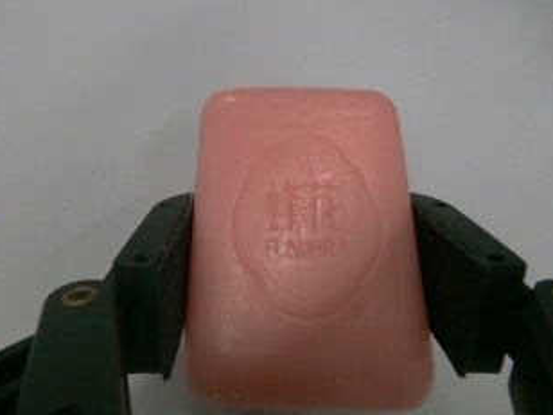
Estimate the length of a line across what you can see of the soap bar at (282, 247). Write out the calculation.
Actual size: about 4.7 cm
Edge pixels: (192, 246), (414, 249)
Size in pixels = sqrt((414 - 192)^2 + (249 - 246)^2) = 222 px
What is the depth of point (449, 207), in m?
0.087
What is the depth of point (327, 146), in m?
0.084
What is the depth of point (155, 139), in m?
0.133
